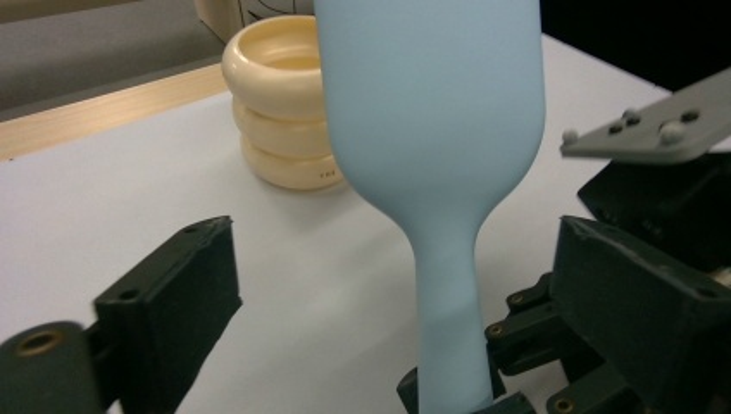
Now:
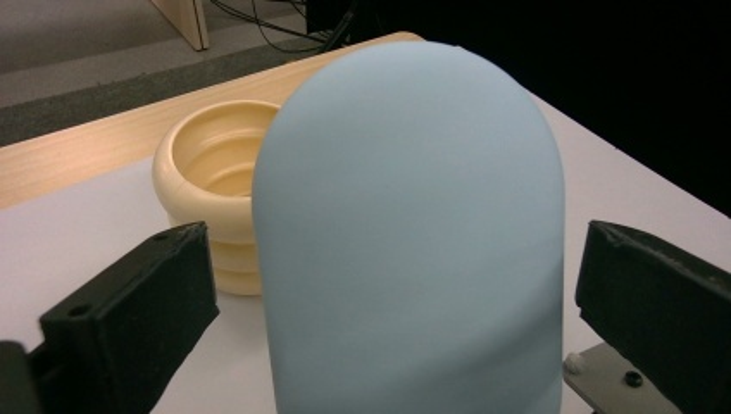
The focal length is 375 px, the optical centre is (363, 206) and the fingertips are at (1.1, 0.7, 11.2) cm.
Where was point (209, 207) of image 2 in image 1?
[274, 83]
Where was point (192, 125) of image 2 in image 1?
[254, 37]
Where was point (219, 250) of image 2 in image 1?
[280, 131]
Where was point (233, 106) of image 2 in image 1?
[288, 21]
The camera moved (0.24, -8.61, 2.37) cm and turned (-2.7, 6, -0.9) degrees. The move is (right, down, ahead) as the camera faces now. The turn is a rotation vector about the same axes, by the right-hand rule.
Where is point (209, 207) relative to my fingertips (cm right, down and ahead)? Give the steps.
Same point in image 1: (274, 83)
Lens distortion: small
Corrected for the turn = (274, 83) rotated by (2.7, -6, 0.9) degrees = (232, 57)
Disparity in y = 57 − 207 = -150 px
Pixels from centre = 57 − 206 = -149 px
Depth = (focal length × move down − pixels from centre × move ahead) / disparity = (375 × (-8.61) − (-149) × 2.37) / (-150) = (-3228.75 − (-353.13)) / (-150) = -2875.62 / (-150) = 19.2 cm
Right of the camera = (x − centre x) × depth / focal length = (209 − 363) × 19.2 / 375 = -7.9 cm
Down from the camera = (y − centre y) × depth / focal length = (207 − 206) × 19.2 / 375 = 0.1 cm
From the fingertips = (right, down, depth) − fingertips = (-7.9, 0.1, 19.2) − (1.1, 0.7, 11.2) = (-9.0, -0.6, 8.0) cm
Between the fingers? no
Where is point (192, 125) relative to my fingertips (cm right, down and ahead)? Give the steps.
Same point in image 1: (254, 37)
Lens distortion: small
Corrected for the turn = (254, 37) rotated by (2.7, -6, 0.9) degrees = (210, 6)
Disparity in y = 6 − 125 = -119 px
Pixels from centre = 6 − 206 = -200 px
Depth = (focal length × move down − pixels from centre × move ahead) / disparity = (375 × (-8.61) − (-200) × 2.37) / (-119) = (-3228.75 − (-474)) / (-119) = -2754.75 / (-119) = 23.1 cm
Right of the camera = (x − centre x) × depth / focal length = (192 − 363) × 23.1 / 375 = -10.5 cm
Down from the camera = (y − centre y) × depth / focal length = (125 − 206) × 23.1 / 375 = -5.0 cm
From the fingertips = (right, down, depth) − fingertips = (-10.5, -5.0, 23.1) − (1.1, 0.7, 11.2) = (-11.6, -5.7, 11.9) cm
Between the fingers? no
